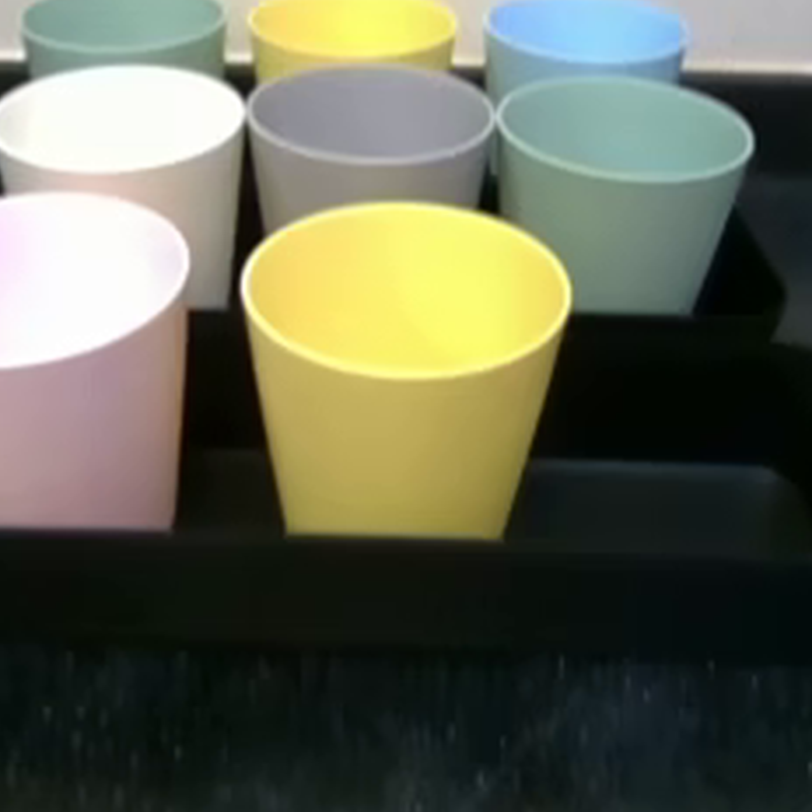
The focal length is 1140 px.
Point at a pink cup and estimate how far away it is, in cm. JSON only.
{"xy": [22, 316], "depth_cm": 29.2}
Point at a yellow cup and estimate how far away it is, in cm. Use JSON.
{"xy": [404, 292], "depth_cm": 29.2}
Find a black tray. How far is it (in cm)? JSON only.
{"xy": [775, 575], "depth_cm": 25.5}
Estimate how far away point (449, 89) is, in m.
0.36
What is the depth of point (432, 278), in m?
0.29
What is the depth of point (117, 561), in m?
0.26
